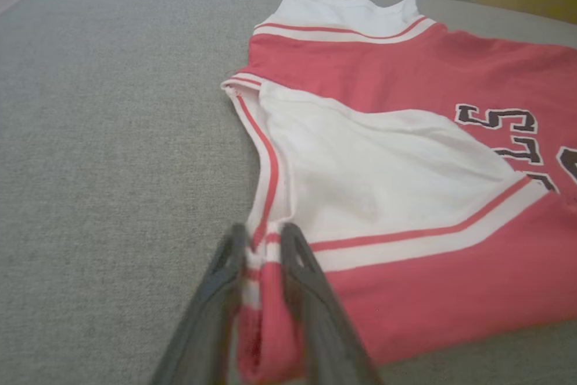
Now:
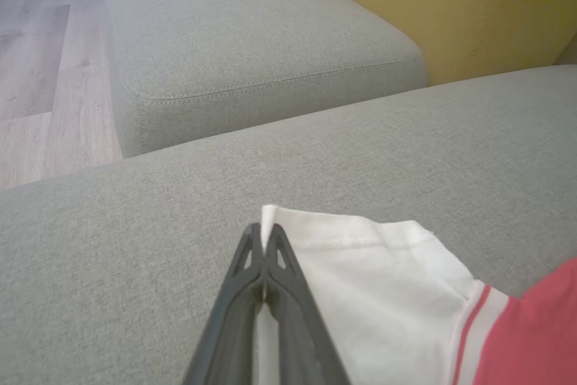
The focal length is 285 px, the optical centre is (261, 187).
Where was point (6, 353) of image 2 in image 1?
[147, 1]
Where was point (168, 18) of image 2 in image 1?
out of view
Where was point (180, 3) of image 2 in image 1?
out of view
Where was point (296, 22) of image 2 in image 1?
out of view
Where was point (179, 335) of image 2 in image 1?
[238, 10]
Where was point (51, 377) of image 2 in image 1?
[169, 8]
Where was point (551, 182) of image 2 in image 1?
[510, 33]
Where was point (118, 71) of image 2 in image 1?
out of view
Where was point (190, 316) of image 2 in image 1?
[245, 7]
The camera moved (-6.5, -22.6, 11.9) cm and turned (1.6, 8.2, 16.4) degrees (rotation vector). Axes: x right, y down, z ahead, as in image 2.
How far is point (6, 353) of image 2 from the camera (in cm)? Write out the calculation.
In image 1: (147, 1)
Lens distortion: too large to triangulate
Depth ≈ 14.7 cm
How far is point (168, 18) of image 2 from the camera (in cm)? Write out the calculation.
In image 1: out of view, so can't triangulate
Depth ≈ 50.2 cm
